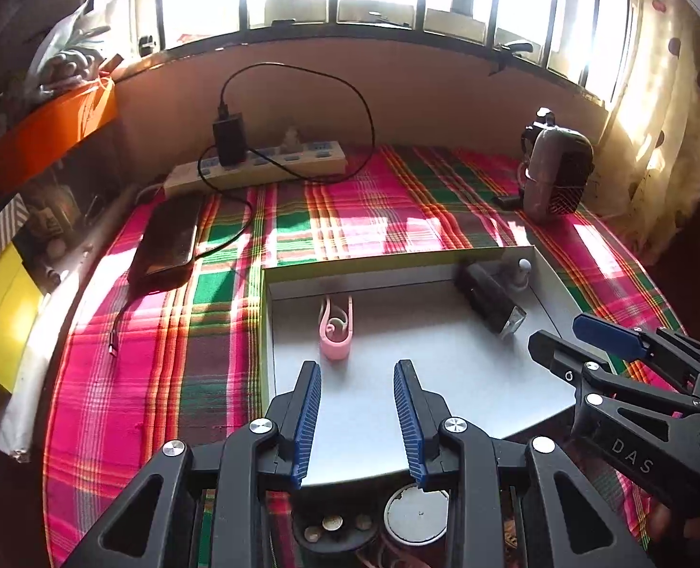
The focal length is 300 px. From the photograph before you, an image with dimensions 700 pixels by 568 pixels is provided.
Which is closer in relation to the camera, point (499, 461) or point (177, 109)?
point (499, 461)

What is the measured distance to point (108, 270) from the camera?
25.0 centimetres

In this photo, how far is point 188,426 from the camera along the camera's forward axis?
15.6 centimetres

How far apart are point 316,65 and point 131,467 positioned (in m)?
0.529

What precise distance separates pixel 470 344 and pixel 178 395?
21.5 cm

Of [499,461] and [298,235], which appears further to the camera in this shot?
[298,235]

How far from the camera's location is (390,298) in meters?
0.232

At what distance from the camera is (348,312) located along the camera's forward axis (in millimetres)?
214

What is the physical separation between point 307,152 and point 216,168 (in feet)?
0.419

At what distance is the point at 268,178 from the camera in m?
0.364

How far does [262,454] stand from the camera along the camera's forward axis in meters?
0.069

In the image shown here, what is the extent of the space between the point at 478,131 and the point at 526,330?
43.8 cm

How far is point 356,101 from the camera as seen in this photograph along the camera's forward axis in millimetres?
420

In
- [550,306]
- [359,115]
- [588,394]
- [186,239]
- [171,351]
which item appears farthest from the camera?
[359,115]

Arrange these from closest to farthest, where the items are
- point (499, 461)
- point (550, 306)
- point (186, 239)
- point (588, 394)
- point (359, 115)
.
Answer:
point (499, 461), point (588, 394), point (550, 306), point (186, 239), point (359, 115)

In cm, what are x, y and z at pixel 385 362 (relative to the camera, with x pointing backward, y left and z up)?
(-19.4, -2.4, -5.3)

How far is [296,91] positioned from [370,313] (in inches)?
15.09

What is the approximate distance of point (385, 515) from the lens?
0.105 m

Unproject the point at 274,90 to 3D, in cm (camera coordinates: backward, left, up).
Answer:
(-38.4, 12.1, 30.7)

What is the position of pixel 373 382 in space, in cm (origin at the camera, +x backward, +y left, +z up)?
(-18.4, -1.5, -6.4)

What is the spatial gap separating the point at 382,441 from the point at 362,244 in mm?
179

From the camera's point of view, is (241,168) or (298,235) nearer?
(298,235)

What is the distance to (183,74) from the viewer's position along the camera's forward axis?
32.4 centimetres
